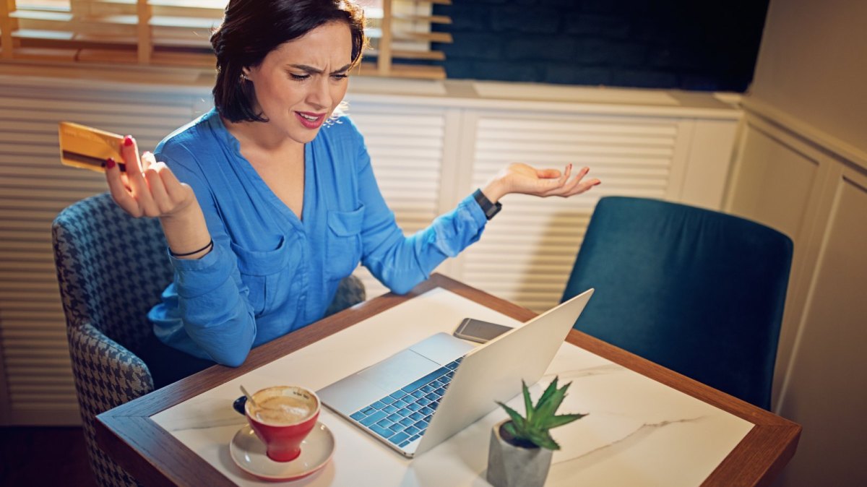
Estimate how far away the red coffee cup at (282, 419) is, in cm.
105.5
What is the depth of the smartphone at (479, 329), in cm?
146.9
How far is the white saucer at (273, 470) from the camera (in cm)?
108.3
